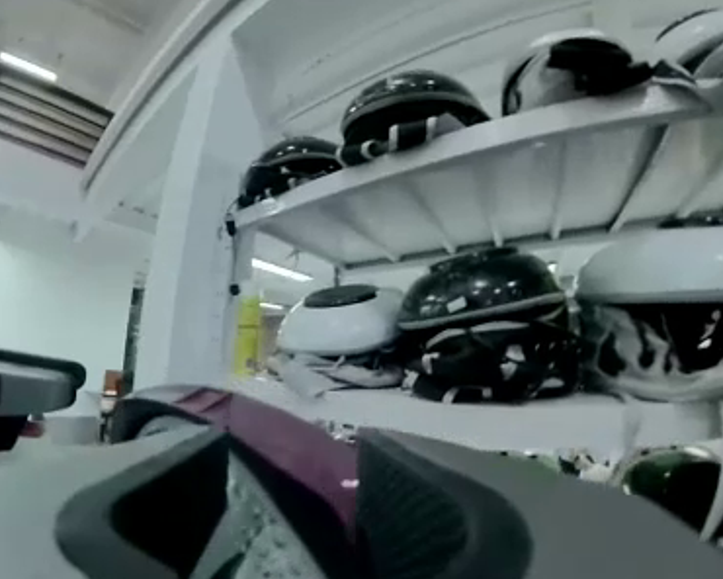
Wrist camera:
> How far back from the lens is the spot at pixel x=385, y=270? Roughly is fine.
45 inches.
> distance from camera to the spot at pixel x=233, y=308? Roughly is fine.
27 inches.
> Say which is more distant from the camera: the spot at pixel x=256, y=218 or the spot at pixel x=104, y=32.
The spot at pixel x=104, y=32.
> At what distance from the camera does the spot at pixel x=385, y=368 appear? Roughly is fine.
23 inches.
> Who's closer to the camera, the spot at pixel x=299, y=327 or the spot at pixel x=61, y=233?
The spot at pixel x=299, y=327.
